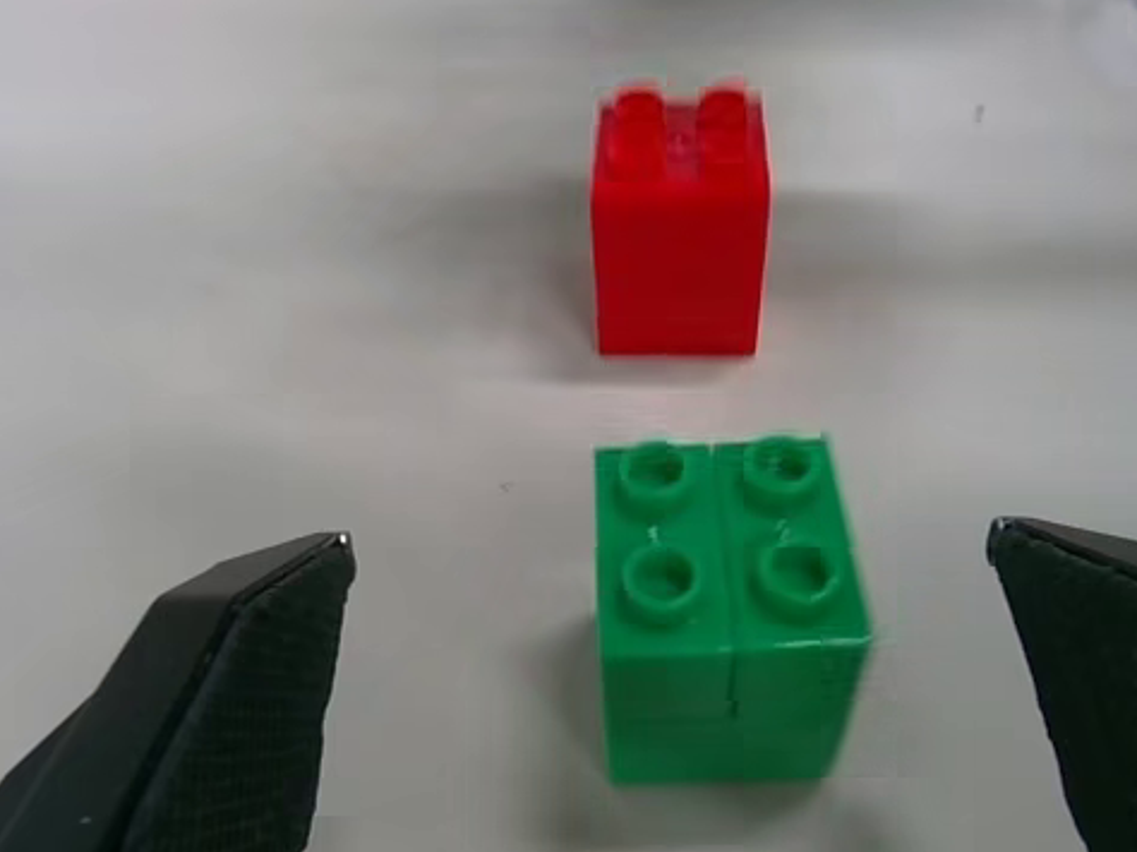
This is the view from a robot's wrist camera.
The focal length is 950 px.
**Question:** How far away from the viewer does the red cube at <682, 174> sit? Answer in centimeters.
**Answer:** About 16.7cm.

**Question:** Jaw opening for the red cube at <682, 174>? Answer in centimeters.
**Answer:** About 3.1cm.

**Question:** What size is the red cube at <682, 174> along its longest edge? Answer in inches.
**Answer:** About 1.9in.

